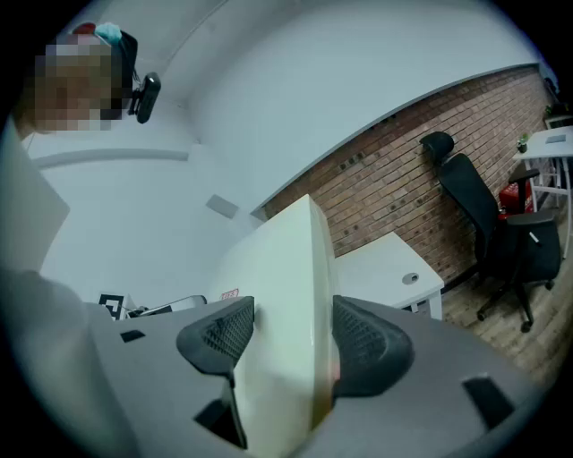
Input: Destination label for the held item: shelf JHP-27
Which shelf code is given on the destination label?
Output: JHP-27
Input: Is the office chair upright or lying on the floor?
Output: The office chair is upright.
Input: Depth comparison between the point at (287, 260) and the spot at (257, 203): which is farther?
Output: The spot at (257, 203).
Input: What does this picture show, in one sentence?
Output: It shows a wide-angle view of a gripper holding a pale, box-like object in an office-like room, with a person at one side.
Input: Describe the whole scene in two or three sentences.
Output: A gripper with two dark, textured fingertips holds a pale, box-like object in a room with white walls and a section of brick. A black office chair and white desks stand on the right, over a wood-look floor. At the upper left is a person whose face is blurred out, with a dark device on their head.
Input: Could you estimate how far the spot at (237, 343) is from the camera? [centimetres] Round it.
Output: Approx. 8 cm.
